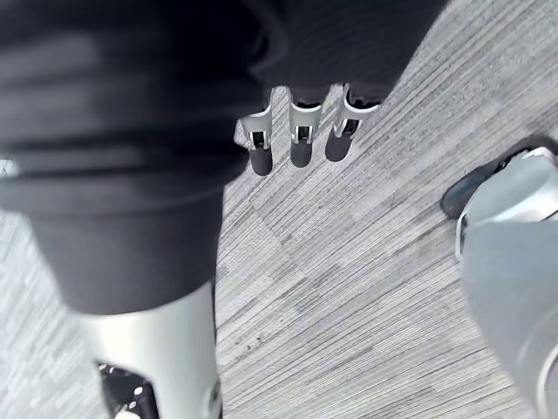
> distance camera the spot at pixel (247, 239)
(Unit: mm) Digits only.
714
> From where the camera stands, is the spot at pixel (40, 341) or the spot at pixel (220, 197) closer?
spot at pixel (220, 197)
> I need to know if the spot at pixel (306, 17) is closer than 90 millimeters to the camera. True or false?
True.
